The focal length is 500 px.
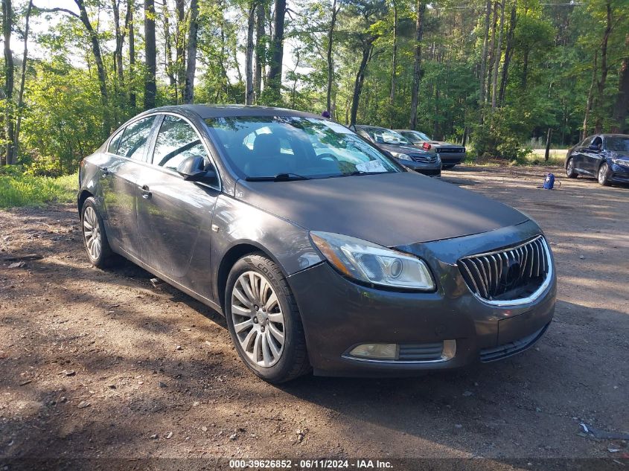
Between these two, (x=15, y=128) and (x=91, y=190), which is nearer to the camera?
(x=91, y=190)

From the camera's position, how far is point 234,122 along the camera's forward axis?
4.06 meters

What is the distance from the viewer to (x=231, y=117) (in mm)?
4137

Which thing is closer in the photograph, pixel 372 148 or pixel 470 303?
pixel 470 303

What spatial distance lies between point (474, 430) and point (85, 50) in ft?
73.8

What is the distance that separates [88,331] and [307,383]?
1.81 m

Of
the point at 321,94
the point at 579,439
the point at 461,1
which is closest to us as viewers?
the point at 579,439

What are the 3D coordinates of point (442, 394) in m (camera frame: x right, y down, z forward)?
(0.77, 0.96, 3.01)

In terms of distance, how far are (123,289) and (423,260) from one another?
3.19 meters

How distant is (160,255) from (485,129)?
23.4 m

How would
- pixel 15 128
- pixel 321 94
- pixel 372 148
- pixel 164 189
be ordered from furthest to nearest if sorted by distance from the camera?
pixel 321 94 → pixel 15 128 → pixel 372 148 → pixel 164 189

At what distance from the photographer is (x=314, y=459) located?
94.6 inches

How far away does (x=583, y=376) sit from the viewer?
129 inches

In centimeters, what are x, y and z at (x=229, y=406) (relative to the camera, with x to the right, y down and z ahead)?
(-48, 97, 284)

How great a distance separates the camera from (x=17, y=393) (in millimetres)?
2904

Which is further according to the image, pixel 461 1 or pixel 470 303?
pixel 461 1

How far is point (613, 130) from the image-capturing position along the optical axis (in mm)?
23141

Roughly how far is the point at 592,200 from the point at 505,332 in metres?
10.5

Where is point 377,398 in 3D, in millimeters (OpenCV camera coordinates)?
(370, 964, 2965)

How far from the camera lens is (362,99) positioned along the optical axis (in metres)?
56.1

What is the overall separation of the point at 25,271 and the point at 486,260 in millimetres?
4667

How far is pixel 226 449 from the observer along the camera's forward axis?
2.46m

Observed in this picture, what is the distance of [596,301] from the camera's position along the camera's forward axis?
4707 millimetres
